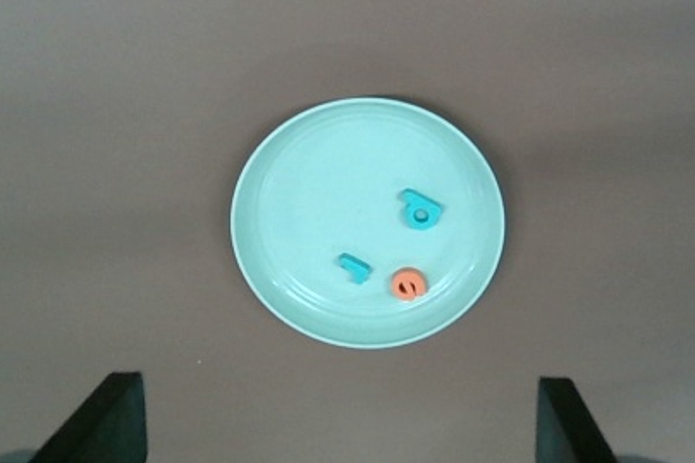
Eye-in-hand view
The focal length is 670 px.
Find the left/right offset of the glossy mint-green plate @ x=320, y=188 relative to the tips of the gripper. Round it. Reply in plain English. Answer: The lateral shift required before the jaws line up with the glossy mint-green plate is 4 centimeters to the left.
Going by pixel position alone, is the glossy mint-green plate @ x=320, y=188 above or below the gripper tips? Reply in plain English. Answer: The glossy mint-green plate @ x=320, y=188 appears above the gripper tips in the photo.
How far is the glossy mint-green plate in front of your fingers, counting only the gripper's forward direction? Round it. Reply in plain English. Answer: The approach depth from the fingertips to the glossy mint-green plate is about 33 centimeters.
